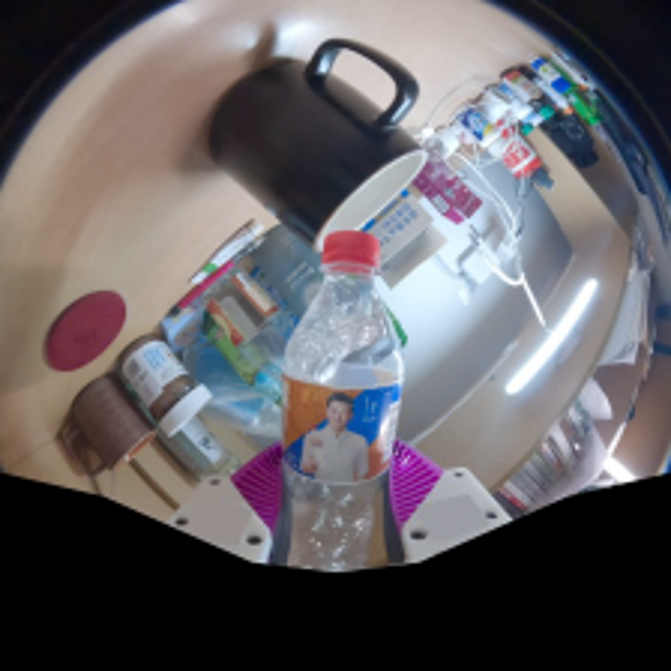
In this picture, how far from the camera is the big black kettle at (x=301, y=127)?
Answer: ~9.2 cm
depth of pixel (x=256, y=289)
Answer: ~31.8 cm
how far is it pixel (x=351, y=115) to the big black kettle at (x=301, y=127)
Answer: ~2.5 cm
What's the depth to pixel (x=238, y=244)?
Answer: ~27.0 cm
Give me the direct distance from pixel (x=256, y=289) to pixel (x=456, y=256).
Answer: ~52.6 cm
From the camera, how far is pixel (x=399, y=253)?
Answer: ~37.4 cm
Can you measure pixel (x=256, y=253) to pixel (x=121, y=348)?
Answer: ~21.1 cm
